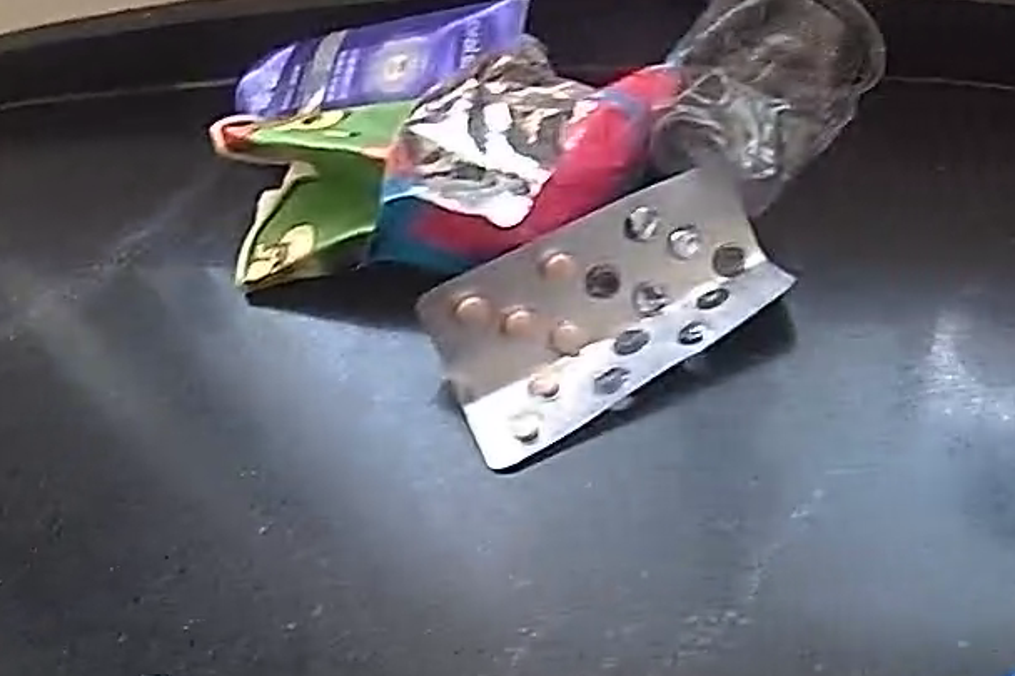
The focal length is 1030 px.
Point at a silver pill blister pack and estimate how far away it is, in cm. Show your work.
Location: (605, 322)
Opposite edges: (448, 393), (757, 234)
Apparent size = √((757 - 448)² + (393 - 234)²) = 348 px
Actual size ≈ 11.2 cm
Distance = focal length · actual size / apparent size = 1030 · 11.2 / 348 = 33.1 cm
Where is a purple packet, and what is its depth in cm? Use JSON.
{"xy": [383, 52], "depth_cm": 38.4}
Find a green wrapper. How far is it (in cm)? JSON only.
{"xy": [304, 196], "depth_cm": 37.2}
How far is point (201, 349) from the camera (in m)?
0.365
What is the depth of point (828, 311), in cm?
32.1
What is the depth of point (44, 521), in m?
0.335
